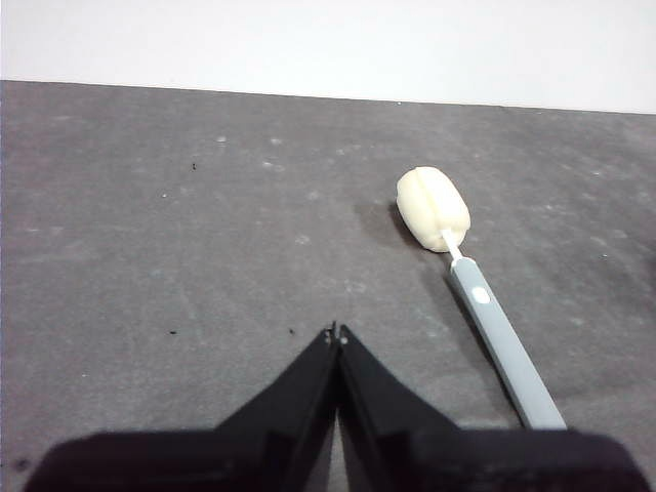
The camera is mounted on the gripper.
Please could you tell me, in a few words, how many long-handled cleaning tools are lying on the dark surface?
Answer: Just one tool.
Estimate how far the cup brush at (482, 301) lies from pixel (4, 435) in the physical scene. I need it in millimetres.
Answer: 281 mm
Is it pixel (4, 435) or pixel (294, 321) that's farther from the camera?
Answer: Pixel (294, 321)
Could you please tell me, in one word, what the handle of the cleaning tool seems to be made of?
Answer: Plastic
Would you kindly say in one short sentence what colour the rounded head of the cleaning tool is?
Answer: The rounded head is a pale cream colour.
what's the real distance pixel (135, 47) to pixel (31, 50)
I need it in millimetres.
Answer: 137 mm
